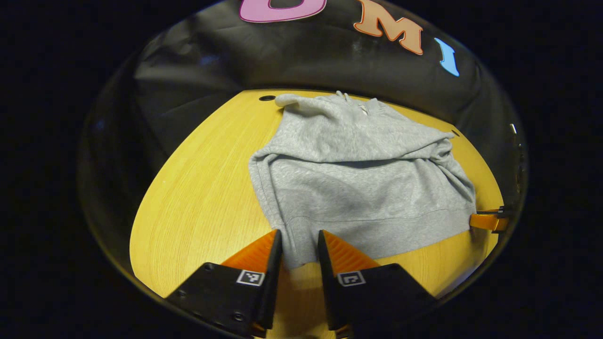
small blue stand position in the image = No small blue stand visible
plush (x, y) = Can't see any plush
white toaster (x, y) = White toaster not found
depth order the spot at pixel (303, 252) vs the spot at pixel (203, 212) - farther = The spot at pixel (203, 212)
pixel of the shared sweatshirt = (358, 183)
